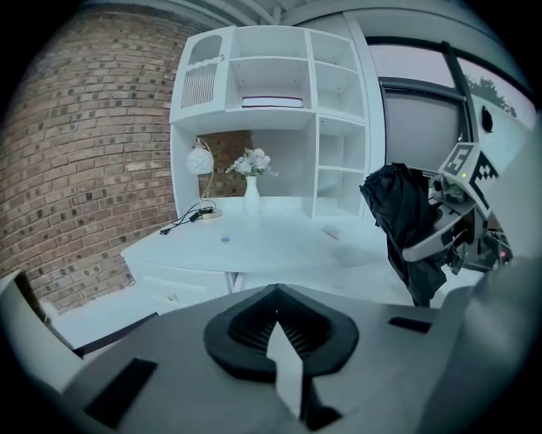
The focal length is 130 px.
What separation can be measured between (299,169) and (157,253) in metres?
1.075

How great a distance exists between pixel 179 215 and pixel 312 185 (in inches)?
27.63

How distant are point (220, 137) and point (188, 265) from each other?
1030 mm

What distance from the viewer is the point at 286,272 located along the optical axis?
27.2cm

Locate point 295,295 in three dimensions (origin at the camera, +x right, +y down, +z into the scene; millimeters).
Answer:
(16, 57, 87)

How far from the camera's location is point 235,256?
30.9 centimetres

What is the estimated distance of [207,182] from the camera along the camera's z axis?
0.919 meters

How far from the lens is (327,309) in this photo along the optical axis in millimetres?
64

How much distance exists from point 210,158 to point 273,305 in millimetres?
631

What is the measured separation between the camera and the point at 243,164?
1.937 feet

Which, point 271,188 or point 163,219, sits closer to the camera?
point 163,219

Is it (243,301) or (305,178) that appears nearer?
(243,301)

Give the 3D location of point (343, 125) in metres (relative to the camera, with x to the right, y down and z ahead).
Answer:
(0.355, -0.478, 0.519)

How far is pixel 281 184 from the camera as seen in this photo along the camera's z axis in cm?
114.6

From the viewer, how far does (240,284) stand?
0.934 ft

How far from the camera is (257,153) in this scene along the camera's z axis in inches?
24.71

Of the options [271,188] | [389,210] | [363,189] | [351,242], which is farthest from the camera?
[271,188]
